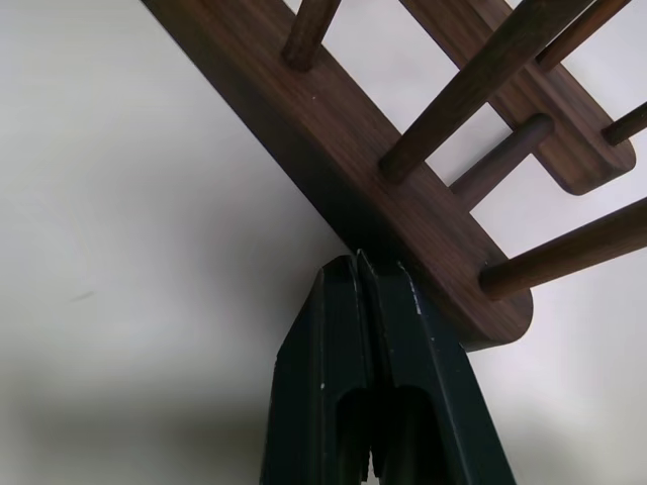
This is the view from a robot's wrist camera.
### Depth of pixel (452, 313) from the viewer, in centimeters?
9.2 centimeters.

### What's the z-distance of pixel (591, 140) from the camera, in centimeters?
15.2 centimeters.

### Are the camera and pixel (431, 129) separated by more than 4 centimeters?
Yes.

